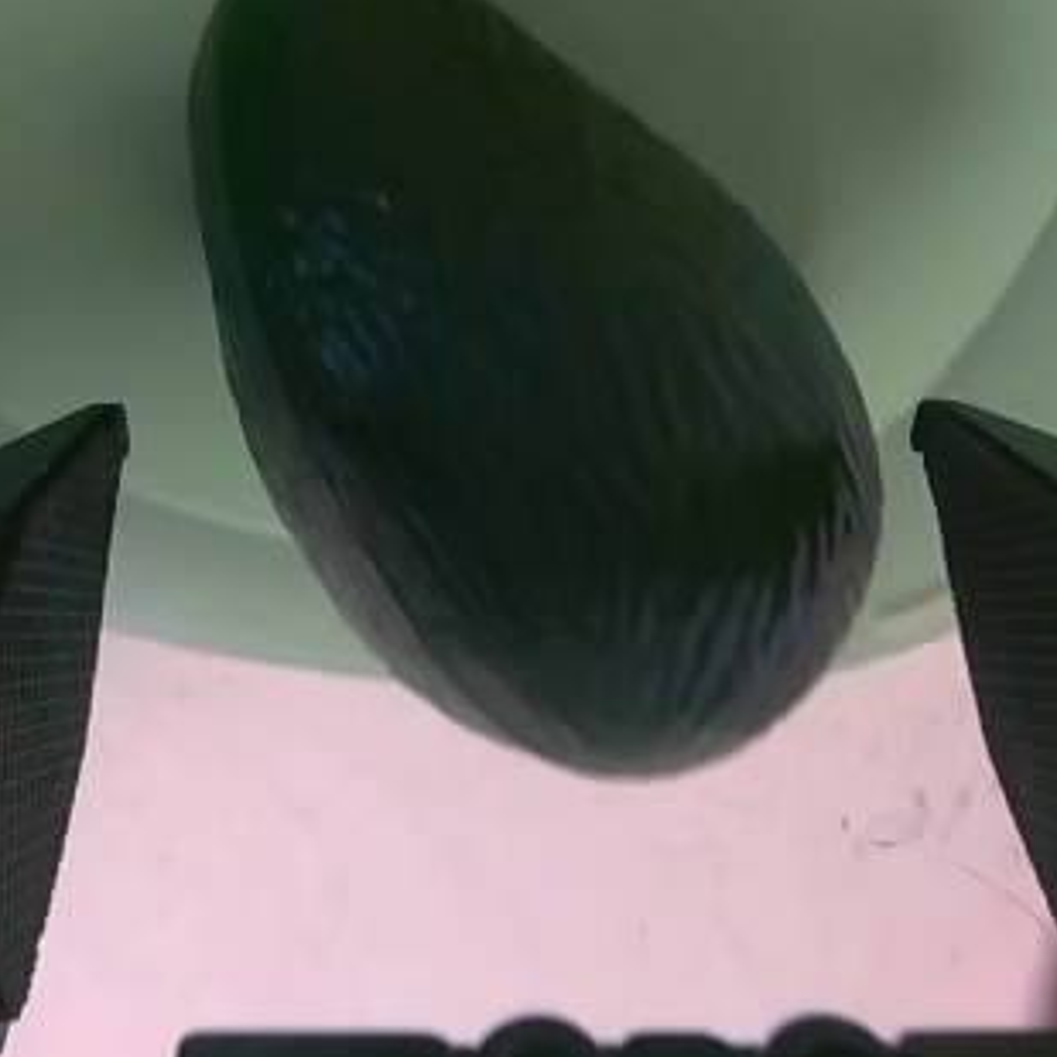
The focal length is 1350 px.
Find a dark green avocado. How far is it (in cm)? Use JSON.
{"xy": [555, 422], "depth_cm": 11.0}
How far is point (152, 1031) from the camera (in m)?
0.180
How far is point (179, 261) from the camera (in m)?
0.157
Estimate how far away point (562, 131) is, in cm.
11.7
